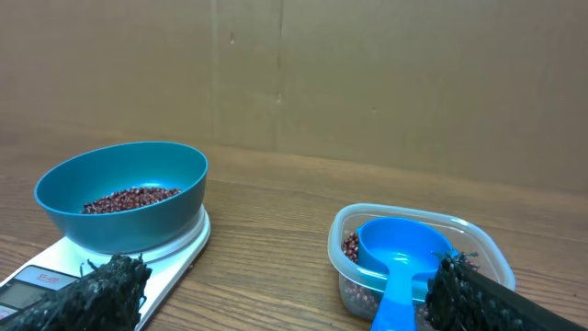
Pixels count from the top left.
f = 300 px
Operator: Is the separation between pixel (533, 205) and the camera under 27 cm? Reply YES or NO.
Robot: NO
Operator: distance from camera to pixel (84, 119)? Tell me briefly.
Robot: It's 74.0 cm away.
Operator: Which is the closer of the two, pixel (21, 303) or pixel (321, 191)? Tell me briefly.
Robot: Pixel (21, 303) is the nearer one.
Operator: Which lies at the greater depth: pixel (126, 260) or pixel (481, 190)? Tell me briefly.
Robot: Pixel (481, 190), by depth.
